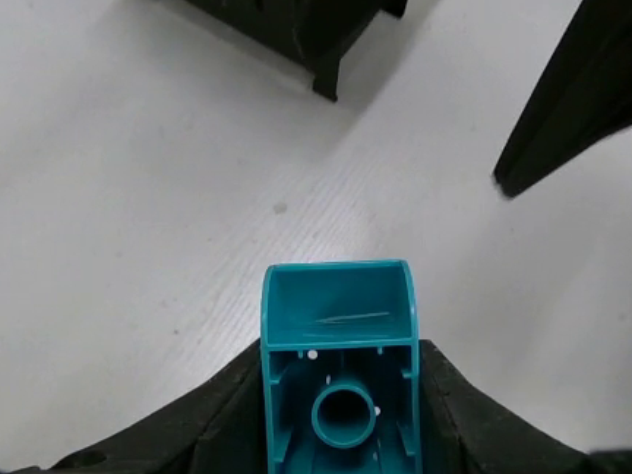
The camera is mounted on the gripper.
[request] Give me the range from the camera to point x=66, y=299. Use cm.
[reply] 35.7cm
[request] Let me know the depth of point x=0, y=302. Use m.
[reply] 0.355m
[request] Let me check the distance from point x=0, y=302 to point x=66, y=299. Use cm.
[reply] 3.7cm
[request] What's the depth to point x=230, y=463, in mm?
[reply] 91mm
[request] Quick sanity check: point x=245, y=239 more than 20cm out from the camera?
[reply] yes
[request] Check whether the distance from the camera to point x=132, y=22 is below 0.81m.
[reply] yes
